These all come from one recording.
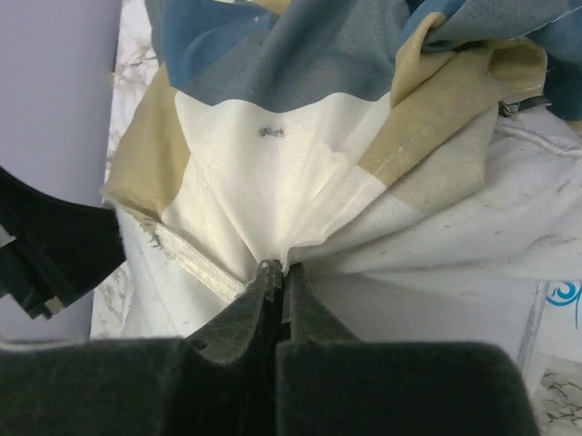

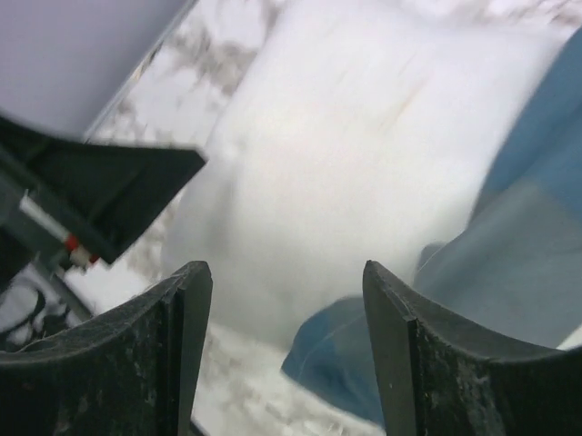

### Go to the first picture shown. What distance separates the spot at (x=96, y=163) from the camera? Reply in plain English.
The spot at (x=96, y=163) appears at a camera distance of 675 mm.

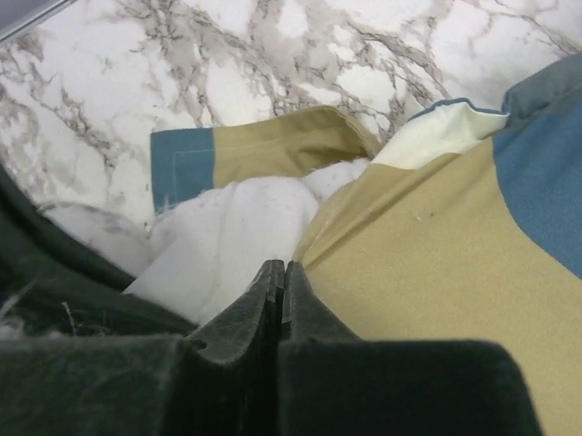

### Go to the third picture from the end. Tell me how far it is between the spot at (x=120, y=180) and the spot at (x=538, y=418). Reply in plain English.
From the spot at (x=120, y=180) to the spot at (x=538, y=418) it is 283 mm.

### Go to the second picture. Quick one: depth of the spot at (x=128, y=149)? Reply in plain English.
The distance from the camera to the spot at (x=128, y=149) is 220 mm.

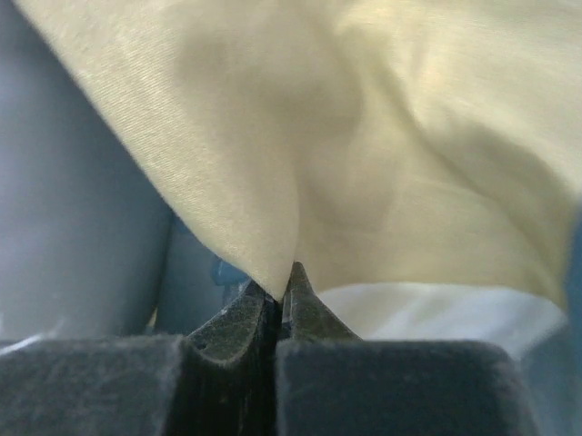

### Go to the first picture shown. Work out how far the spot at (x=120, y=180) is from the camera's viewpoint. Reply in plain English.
The spot at (x=120, y=180) is at a depth of 193 mm.

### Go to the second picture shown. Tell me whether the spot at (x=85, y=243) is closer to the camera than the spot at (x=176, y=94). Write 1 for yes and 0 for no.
1

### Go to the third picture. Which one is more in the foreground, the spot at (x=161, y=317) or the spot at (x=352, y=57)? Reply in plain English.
In the comparison between the spot at (x=161, y=317) and the spot at (x=352, y=57), the closer to the camera is the spot at (x=161, y=317).

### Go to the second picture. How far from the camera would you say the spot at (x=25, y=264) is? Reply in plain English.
The spot at (x=25, y=264) sits 219 mm from the camera.

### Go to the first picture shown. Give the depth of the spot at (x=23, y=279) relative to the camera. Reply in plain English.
The distance between the lens and the spot at (x=23, y=279) is 222 mm.

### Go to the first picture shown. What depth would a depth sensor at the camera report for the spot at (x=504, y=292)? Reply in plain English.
From the lens, the spot at (x=504, y=292) is about 205 mm away.

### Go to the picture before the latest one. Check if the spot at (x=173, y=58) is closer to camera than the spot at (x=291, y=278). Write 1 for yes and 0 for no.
0

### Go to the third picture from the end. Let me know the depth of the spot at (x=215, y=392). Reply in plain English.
The range from the camera to the spot at (x=215, y=392) is 422 mm.

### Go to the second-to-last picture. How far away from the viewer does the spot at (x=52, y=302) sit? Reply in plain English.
Looking through the camera, the spot at (x=52, y=302) is about 119 mm away.

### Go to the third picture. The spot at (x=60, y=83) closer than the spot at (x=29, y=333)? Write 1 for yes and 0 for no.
0

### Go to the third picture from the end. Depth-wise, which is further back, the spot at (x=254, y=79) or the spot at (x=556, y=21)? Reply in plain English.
Of the spot at (x=254, y=79) and the spot at (x=556, y=21), the camera is farther from the spot at (x=556, y=21).

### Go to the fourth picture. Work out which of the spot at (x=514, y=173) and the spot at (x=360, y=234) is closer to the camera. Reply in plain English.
Of the spot at (x=514, y=173) and the spot at (x=360, y=234), the shallower in depth is the spot at (x=514, y=173).

